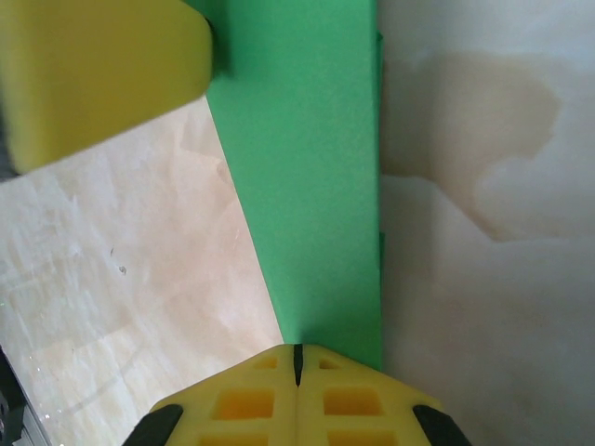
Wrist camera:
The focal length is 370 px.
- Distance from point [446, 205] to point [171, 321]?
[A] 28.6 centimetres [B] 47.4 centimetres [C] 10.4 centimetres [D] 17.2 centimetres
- [C] 10.4 centimetres
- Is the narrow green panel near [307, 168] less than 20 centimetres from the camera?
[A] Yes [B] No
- [A] Yes
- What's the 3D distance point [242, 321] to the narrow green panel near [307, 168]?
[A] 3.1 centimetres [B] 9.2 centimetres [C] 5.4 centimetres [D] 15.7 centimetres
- [C] 5.4 centimetres
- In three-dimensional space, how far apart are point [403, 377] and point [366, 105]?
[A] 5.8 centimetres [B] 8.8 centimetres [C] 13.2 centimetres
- [A] 5.8 centimetres
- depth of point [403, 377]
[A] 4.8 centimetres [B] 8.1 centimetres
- [B] 8.1 centimetres
